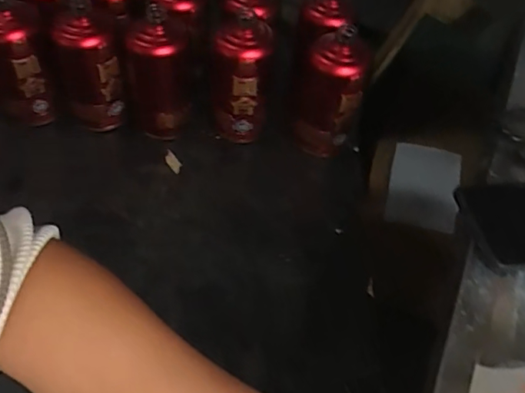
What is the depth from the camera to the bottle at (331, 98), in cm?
64.3
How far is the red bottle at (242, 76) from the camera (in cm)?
66.1
